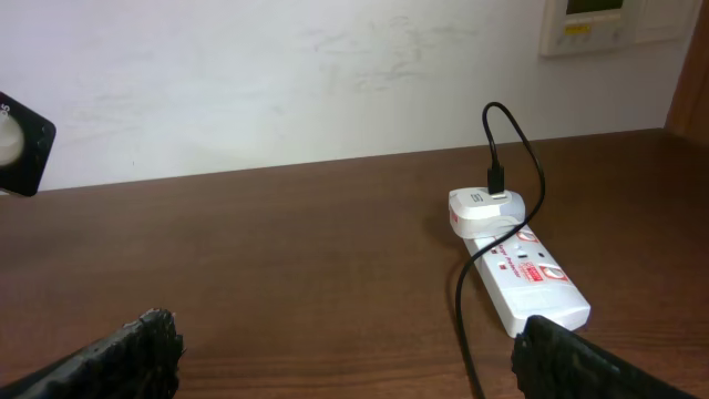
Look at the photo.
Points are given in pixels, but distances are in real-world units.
<question>Let me check the distance from the spot at pixel <340, 150> to the spot at pixel <219, 95>. Round it. Reply in plain English.</question>
<answer>That's roughly 21cm.</answer>
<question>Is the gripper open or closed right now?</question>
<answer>The gripper is open.</answer>
<question>Tell me the distance from the viewpoint to the socket located at <532, 276>. Round it. Reply in plain English.</question>
<answer>It's 30cm away.</answer>
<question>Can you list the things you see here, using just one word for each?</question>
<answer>Adapter, cable, extension, table, wall, gripper</answer>
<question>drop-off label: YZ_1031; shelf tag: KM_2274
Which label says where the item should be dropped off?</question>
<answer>The drop-off label is YZ_1031.</answer>
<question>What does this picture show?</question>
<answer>A robot gripper's dark fingers reach over a brown wooden surface where a white power strip holds a plug adapter with a black cable, against a pale wall.</answer>
